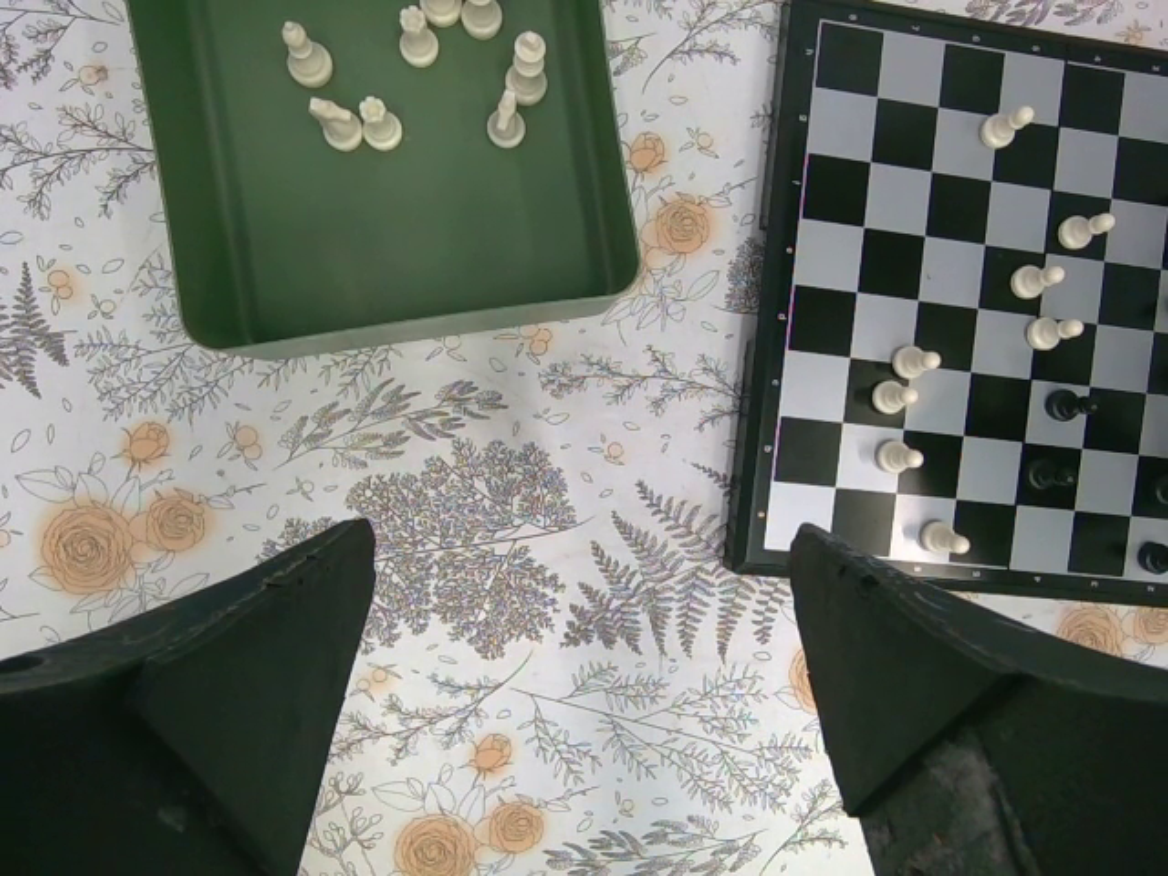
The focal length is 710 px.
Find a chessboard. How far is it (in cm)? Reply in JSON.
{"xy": [902, 229], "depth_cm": 34.4}
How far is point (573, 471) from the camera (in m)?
0.35
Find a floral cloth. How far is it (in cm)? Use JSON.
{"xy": [581, 701], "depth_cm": 35.3}
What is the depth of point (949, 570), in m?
0.35
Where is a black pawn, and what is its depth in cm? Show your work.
Position in the image: (1064, 406)
Edge pixels: (1044, 405), (1097, 405)
Span in the image = 1097 - 1044 = 53 px
Real span ≈ 2.5 cm
Depth = focal length × real span / span in the image = 710 × 2.5 / 53 = 33.5 cm
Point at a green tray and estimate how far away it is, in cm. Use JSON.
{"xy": [311, 247], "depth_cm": 33.2}
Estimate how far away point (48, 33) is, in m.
0.32
